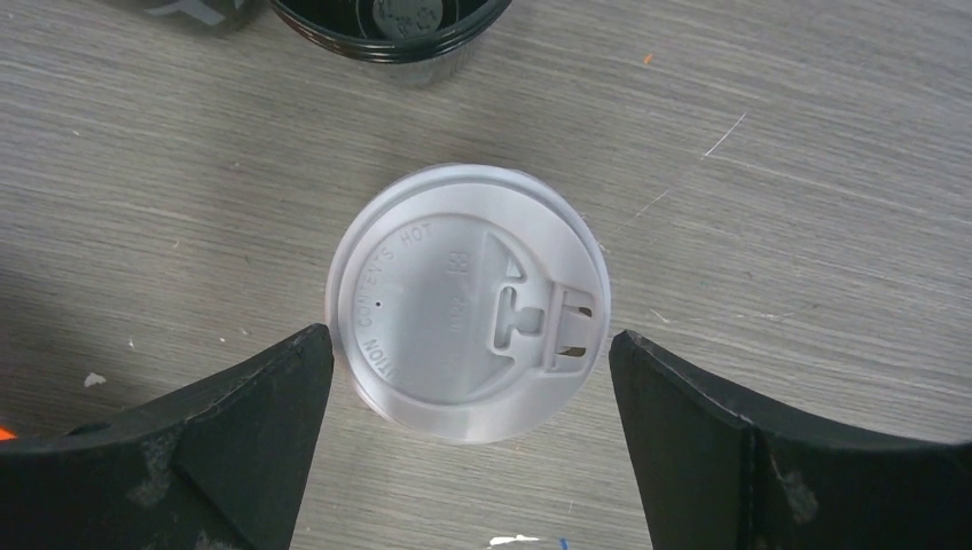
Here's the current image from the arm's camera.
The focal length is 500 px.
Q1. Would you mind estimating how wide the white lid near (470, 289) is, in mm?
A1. Measured across, the white lid near (470, 289) comes to 82 mm.

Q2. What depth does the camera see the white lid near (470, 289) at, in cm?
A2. Relative to the camera, the white lid near (470, 289) sits at a depth of 14.2 cm.

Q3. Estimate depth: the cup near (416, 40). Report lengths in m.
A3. The range from the camera to the cup near (416, 40) is 0.136 m.

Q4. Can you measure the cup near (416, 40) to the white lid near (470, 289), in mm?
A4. The actual distance between the cup near (416, 40) and the white lid near (470, 289) is close to 71 mm.

